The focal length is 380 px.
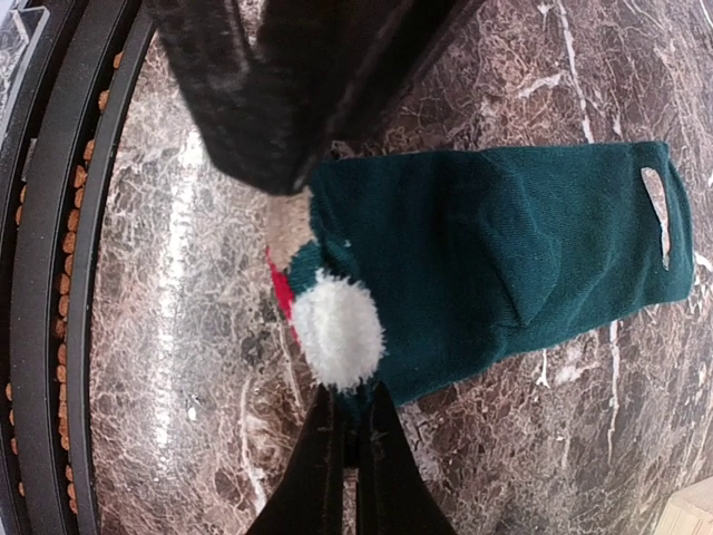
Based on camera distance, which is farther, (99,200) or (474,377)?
(474,377)

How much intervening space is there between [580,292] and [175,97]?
17.3 centimetres

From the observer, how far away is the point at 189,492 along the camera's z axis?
0.394ft

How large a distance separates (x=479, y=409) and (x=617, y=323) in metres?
0.084

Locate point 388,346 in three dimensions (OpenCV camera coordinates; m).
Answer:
(0.014, 0.025, 0.123)

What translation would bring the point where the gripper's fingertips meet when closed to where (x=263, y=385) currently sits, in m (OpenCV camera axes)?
(-0.029, 0.010, 0.045)

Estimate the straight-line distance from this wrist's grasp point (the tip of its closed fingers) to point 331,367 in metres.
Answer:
0.018

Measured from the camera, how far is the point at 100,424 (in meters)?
0.115

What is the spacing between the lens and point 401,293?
4.92 inches

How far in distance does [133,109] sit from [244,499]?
0.499ft

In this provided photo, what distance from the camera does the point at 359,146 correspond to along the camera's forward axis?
0.131 metres

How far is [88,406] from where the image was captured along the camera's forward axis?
4.53 inches

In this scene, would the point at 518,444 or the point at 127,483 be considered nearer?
the point at 127,483

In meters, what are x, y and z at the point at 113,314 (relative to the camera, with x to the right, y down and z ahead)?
(-0.082, 0.016, 0.117)

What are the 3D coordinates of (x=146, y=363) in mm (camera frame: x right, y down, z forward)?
(-70, 33, 119)

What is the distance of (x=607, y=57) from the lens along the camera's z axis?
0.504 feet

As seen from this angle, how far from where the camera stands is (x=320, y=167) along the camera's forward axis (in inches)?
4.85

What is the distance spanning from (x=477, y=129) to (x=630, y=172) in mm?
84

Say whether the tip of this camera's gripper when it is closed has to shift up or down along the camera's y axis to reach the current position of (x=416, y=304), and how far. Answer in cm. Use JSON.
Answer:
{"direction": "up", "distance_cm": 1.8}

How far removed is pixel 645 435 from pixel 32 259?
30.8cm

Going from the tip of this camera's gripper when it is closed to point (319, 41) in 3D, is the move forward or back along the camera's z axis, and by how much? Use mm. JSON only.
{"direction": "back", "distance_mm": 48}

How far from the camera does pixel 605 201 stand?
0.454ft

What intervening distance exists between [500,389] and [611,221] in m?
0.087

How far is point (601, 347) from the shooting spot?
148 millimetres
